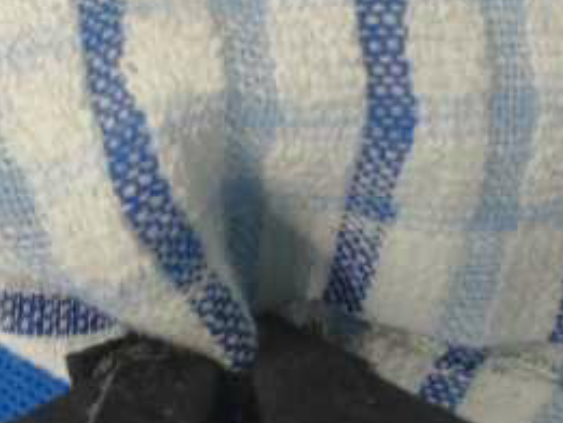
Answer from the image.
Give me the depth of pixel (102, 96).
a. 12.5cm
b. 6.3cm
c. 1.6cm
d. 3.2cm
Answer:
a
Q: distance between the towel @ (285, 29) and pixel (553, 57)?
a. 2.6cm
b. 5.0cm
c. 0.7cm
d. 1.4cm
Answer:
a
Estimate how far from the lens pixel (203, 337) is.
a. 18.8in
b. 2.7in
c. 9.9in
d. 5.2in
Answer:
d
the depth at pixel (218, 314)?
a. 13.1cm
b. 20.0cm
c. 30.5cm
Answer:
a
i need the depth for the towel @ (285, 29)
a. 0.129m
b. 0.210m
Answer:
a
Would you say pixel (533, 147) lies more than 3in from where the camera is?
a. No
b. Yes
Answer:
b
